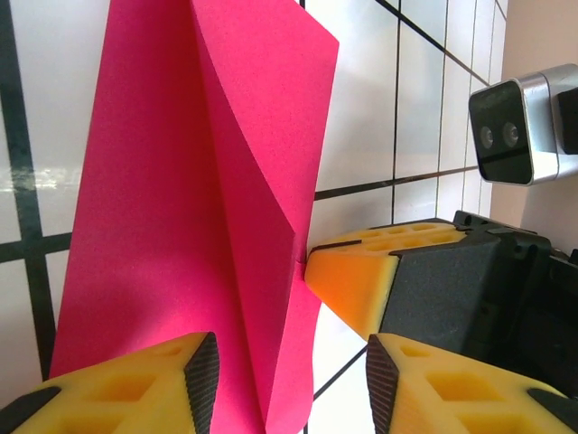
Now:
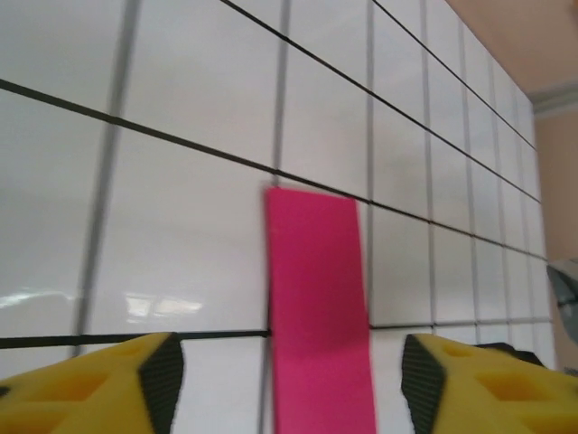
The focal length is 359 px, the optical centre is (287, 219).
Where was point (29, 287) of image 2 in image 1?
out of view
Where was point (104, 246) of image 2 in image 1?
out of view
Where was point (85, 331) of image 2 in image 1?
out of view
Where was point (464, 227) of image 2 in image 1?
[437, 36]
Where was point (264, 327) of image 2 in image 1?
[21, 235]
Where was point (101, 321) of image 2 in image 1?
out of view
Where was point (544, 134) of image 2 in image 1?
out of view
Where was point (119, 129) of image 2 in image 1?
out of view
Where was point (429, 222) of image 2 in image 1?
[397, 16]
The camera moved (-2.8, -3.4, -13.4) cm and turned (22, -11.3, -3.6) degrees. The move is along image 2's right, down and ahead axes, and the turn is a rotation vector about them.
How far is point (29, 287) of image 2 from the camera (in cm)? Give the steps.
Same point in image 1: out of view, so can't triangulate
Depth: about 14.0 cm
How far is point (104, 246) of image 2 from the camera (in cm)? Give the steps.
Same point in image 1: out of view, so can't triangulate
Depth: about 16.0 cm
